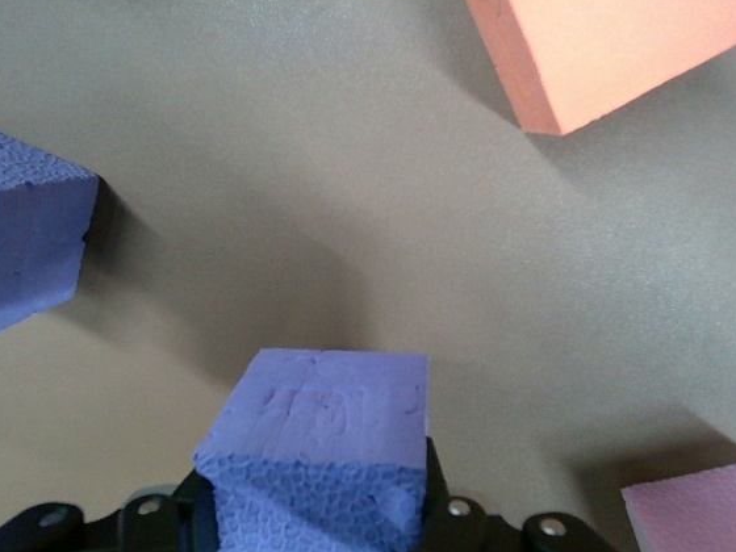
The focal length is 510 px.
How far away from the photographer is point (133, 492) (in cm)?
25.9

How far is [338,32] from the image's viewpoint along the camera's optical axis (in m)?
0.188

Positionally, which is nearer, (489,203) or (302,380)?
(302,380)

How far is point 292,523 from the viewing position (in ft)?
0.414

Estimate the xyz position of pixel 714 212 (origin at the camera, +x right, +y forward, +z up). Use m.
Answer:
(0.130, 0.193, 0.024)

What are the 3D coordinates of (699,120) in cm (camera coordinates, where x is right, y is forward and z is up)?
(11.9, 18.5, 5.6)

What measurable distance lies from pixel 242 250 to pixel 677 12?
0.542ft

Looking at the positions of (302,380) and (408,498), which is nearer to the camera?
(408,498)

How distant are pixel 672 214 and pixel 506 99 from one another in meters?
0.077

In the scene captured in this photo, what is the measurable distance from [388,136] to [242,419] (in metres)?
0.117

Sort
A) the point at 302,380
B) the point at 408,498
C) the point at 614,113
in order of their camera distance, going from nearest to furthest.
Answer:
1. the point at 408,498
2. the point at 302,380
3. the point at 614,113

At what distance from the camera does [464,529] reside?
0.350ft

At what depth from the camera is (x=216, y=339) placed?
0.228 m

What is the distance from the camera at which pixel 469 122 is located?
0.192 meters

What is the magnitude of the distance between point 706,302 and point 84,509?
315mm

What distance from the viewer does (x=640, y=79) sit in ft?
0.429

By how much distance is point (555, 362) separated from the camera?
21.6 centimetres
